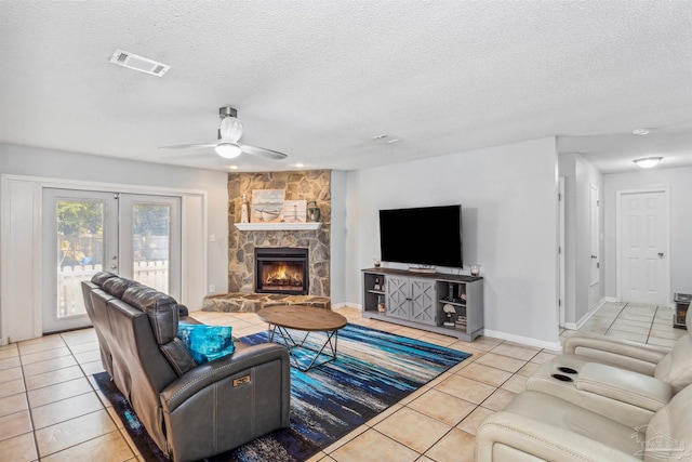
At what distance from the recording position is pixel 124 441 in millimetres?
2244

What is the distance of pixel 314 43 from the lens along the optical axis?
1919 millimetres

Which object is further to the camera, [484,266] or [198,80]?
[484,266]

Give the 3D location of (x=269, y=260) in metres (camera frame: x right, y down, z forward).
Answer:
(-1.36, 0.52, 6.15)

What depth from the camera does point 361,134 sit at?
12.4 feet

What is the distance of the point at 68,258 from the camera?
461cm

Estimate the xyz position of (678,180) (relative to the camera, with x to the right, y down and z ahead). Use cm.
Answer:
(549, -84, 568)

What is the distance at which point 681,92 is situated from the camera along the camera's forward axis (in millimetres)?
2609

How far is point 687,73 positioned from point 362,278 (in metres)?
4.10

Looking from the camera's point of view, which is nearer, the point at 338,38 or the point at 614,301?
the point at 338,38

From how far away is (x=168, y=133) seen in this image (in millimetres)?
3674

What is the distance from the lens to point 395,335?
14.6ft

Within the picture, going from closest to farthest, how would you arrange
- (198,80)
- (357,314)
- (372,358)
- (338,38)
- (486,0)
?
(486,0) < (338,38) < (198,80) < (372,358) < (357,314)

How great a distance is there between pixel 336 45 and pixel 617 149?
173 inches

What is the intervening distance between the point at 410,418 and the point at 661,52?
9.33ft

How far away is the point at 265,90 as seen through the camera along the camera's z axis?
2.56 metres

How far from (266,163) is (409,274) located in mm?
2726

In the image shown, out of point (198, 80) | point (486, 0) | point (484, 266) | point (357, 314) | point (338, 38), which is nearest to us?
point (486, 0)

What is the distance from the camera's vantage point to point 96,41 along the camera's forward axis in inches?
74.9

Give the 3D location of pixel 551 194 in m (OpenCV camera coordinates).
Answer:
(2.33, -0.42, 3.89)

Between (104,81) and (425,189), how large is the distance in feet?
12.9

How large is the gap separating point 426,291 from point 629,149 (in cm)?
321
